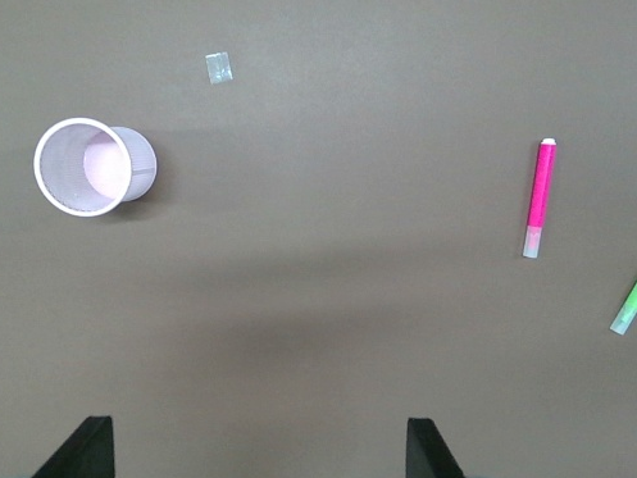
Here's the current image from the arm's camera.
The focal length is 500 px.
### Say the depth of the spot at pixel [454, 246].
57.3 centimeters.

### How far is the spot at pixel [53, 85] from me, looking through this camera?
51.3 centimeters.

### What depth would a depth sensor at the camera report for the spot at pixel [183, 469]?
60.3 centimeters.

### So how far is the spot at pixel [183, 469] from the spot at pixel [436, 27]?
58.8 centimeters.

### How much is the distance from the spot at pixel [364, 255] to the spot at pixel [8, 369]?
44.1 centimeters.

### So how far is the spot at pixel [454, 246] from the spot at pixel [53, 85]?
47.3 centimeters.

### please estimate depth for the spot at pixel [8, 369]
56.6 centimeters.

